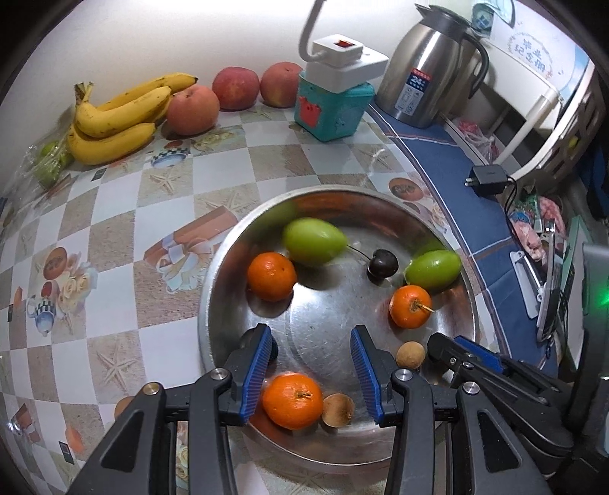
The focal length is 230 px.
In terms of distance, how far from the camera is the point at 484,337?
20.5 centimetres

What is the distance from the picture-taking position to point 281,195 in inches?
7.44

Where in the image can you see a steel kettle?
[434,65]

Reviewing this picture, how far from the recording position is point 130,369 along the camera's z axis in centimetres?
13.9

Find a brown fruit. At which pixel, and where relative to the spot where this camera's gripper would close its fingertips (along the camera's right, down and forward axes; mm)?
(337,409), offset (21, 64, 10)

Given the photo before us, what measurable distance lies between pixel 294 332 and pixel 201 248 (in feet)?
0.35

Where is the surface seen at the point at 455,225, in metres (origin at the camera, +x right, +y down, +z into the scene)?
(0.198, -0.056, 0.266)

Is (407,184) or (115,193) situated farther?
(407,184)

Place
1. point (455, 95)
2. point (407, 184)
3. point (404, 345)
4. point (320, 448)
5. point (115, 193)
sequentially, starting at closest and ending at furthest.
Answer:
1. point (320, 448)
2. point (404, 345)
3. point (115, 193)
4. point (407, 184)
5. point (455, 95)

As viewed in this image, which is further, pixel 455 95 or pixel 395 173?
pixel 455 95

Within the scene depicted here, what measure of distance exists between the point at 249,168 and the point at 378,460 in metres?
0.29

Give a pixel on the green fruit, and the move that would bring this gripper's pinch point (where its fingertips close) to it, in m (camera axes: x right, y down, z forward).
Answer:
(314, 241), offset (0.005, -0.055, 0.043)

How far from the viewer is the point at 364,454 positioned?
12.6 cm

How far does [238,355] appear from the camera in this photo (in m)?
0.09

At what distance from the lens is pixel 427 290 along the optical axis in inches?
7.52

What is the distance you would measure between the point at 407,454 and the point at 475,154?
0.59 m

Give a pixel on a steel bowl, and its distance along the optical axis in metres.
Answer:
[228, 274], 0.164 metres

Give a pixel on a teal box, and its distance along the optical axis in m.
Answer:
(331, 110), 0.233 m

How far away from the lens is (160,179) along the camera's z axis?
21.2 cm

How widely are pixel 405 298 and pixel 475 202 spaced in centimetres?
27.1

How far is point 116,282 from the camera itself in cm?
16.3

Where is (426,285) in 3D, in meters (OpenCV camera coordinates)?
(0.105, 0.016, 0.188)
